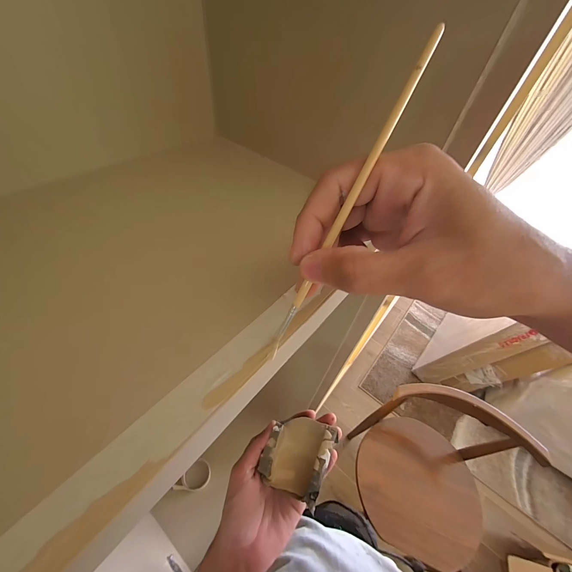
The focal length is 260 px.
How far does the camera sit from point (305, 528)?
44.1 centimetres

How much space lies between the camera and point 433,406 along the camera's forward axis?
154.9 centimetres

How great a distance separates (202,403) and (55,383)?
439 millimetres

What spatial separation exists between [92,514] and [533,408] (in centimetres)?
182.4

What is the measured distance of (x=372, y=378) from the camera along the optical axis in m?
1.639

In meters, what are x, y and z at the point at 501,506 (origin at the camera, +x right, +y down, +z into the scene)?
(1.065, 1.090, 1.293)

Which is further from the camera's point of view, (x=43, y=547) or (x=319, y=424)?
(x=319, y=424)

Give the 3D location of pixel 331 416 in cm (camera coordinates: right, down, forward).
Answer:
(5.8, 16.6, 33.3)

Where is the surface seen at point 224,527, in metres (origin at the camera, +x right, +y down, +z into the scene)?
(-0.064, 0.252, 0.273)

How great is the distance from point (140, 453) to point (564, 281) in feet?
0.663

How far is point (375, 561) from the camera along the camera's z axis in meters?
0.352

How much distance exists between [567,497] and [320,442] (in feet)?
6.415

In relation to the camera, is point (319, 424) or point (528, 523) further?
point (528, 523)

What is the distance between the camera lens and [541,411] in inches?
49.30

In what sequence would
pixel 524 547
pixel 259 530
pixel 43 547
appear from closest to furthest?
pixel 43 547, pixel 259 530, pixel 524 547

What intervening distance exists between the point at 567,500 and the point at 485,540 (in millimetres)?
488

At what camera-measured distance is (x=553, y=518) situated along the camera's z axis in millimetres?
1293

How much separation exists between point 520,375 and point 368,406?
0.762 metres

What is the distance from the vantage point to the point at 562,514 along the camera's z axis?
4.252ft

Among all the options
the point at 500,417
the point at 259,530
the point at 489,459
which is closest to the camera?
the point at 259,530

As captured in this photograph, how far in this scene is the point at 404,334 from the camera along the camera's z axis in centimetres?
185.8

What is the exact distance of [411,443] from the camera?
45.14 inches

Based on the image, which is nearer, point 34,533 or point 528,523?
point 34,533
